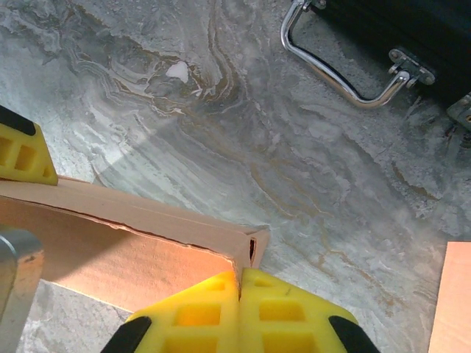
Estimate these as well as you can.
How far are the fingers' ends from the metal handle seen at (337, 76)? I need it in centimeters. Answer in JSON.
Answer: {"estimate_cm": 18.5}
